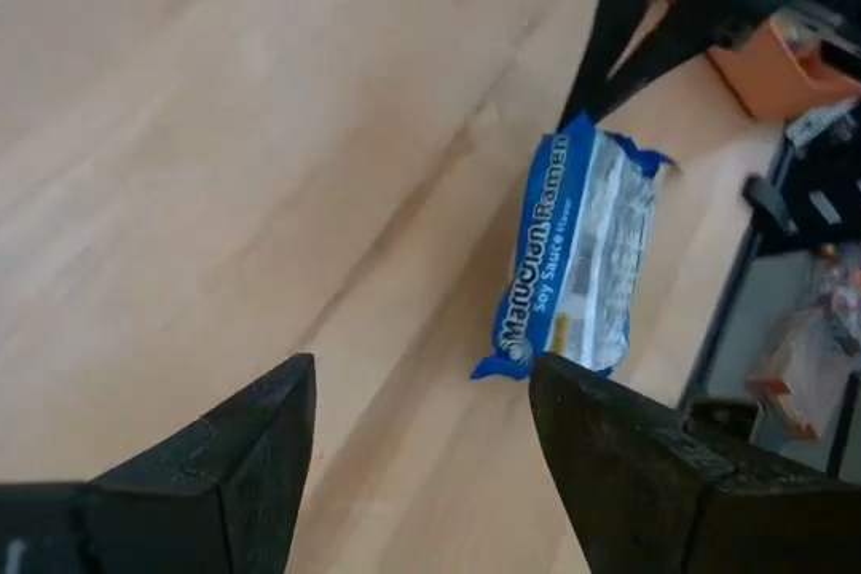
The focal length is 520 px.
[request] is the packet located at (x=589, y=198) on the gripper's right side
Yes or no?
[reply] Yes.
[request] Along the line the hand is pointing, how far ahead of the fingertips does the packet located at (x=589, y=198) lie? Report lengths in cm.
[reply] Estimated 14.4cm.
